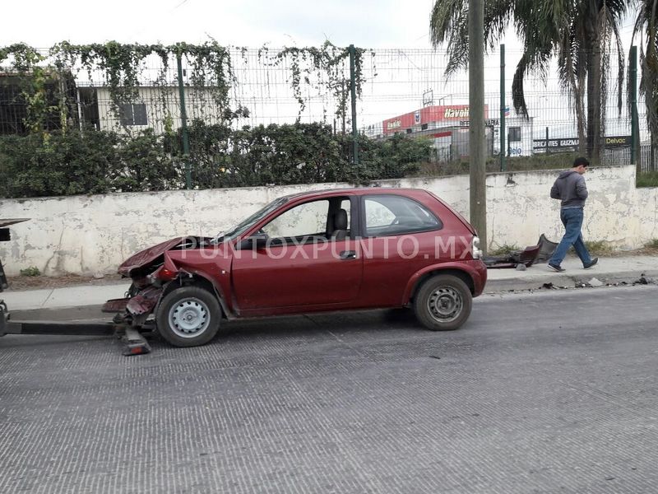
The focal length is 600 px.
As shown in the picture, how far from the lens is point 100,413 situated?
14.2 feet

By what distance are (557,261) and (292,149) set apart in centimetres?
488

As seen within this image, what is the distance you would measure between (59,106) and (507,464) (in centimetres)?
930

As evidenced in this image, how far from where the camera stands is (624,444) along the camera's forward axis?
3693mm

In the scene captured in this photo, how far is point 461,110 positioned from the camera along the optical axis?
37.0 ft

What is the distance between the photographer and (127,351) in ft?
19.3

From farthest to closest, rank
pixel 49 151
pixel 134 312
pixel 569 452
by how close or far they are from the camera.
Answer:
1. pixel 49 151
2. pixel 134 312
3. pixel 569 452

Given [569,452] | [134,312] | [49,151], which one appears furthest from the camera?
[49,151]

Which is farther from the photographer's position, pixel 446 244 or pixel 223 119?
pixel 223 119

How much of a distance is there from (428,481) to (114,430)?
2.12 meters

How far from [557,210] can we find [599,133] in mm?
1879

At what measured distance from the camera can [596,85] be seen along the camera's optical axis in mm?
12336

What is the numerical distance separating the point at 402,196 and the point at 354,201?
21.5 inches

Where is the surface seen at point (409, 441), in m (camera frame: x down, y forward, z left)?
(1.22, 3.76, -0.50)

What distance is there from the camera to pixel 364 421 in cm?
408

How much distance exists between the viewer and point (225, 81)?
34.7 ft

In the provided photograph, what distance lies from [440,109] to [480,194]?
7.78 ft

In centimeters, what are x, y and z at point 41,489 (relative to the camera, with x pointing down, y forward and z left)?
(131, 325, 156)

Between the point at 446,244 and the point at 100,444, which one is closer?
the point at 100,444

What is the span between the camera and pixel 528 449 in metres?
3.63

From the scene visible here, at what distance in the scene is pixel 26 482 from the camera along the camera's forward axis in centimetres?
334

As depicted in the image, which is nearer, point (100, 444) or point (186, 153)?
point (100, 444)

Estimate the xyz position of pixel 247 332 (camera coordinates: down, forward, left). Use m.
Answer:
(0.97, 6.82, 0.92)
